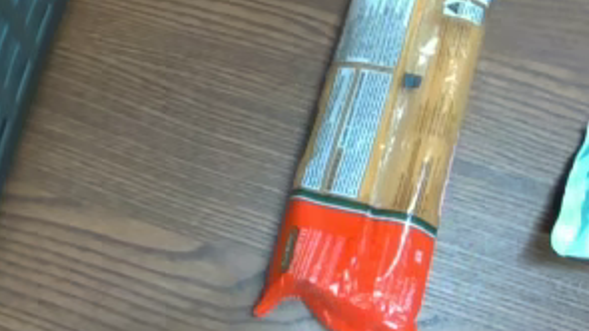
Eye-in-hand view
[request] From this vantage point, how far off is pixel column 334, row 82? (in centimeters)
[reply] 37.1
[request] Estimate the camera's range to pixel column 212, row 94. (in centimeters)
[reply] 39.1
[request] How far does the camera sit from pixel column 482, row 246? (in centimeters)
[reply] 37.2
[request] What's the z-distance of pixel column 568, row 202 from the camera? (in centimeters)
[reply] 34.9
